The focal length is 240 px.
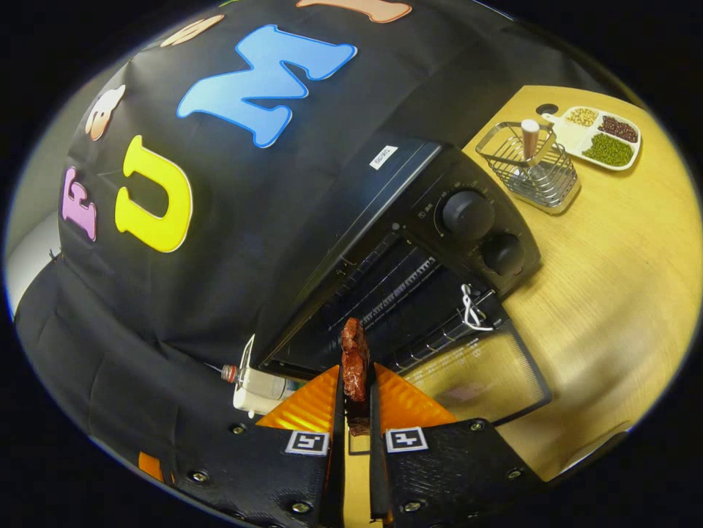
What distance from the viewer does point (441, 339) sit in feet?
0.73

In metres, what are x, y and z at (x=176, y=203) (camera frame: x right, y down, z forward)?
(-0.427, -0.170, 0.438)

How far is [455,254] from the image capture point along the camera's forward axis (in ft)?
0.58

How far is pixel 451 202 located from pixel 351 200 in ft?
0.31

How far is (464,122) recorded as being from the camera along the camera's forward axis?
0.36m

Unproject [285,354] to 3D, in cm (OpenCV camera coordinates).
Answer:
(-8.2, 12.7, 26.4)

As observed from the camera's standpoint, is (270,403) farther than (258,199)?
No

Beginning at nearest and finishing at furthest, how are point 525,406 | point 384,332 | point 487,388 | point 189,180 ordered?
1. point 525,406
2. point 487,388
3. point 384,332
4. point 189,180

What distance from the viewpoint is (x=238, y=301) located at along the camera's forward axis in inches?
24.61

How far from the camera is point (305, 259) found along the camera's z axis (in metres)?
0.24

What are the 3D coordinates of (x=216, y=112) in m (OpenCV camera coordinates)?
(-0.283, -0.363, 0.332)

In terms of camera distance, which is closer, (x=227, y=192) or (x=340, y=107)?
(x=340, y=107)

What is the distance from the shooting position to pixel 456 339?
0.22 m

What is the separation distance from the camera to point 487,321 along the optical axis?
0.20 m

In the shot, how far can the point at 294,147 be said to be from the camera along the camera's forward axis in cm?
41.4

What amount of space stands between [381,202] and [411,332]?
0.673 ft

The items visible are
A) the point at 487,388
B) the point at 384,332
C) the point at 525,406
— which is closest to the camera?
the point at 525,406

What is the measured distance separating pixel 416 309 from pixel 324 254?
163 millimetres

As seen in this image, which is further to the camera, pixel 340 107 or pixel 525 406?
pixel 340 107

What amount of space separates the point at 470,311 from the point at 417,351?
0.281 feet

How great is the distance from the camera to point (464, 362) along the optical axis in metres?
0.21

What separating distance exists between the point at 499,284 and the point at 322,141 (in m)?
0.42

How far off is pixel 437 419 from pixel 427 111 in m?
0.51
